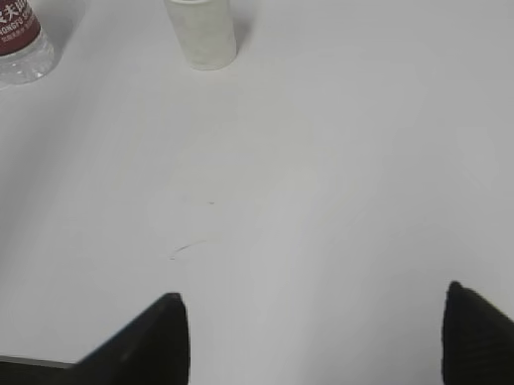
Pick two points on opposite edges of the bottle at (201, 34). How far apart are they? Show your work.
Actual span ≈ 5.3 cm
Edges: (176, 34), (233, 34)
Span in the image = 233 - 176 = 57 px
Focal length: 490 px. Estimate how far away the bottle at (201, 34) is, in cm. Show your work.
Depth = focal length * actual span / span in the image = 490 * 5.3 / 57 = 45.6 cm
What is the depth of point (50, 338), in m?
0.338
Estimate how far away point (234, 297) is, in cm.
35.2
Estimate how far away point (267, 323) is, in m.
0.340
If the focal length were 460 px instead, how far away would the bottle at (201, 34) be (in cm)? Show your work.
Depth = focal length * actual span / span in the image = 460 * 5.3 / 57 = 42.8 cm
